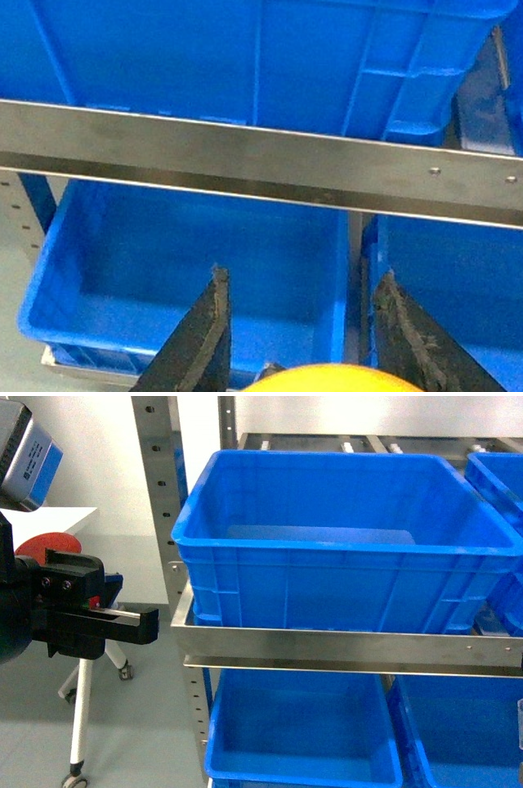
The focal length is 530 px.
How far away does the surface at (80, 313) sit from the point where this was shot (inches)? 33.1in
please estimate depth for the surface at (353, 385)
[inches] 2.8in
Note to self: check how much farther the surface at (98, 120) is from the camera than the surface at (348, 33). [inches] 3.5in
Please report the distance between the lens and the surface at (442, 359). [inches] 2.9in
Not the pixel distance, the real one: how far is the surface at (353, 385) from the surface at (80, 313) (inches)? 33.2in
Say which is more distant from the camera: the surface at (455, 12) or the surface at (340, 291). The surface at (340, 291)
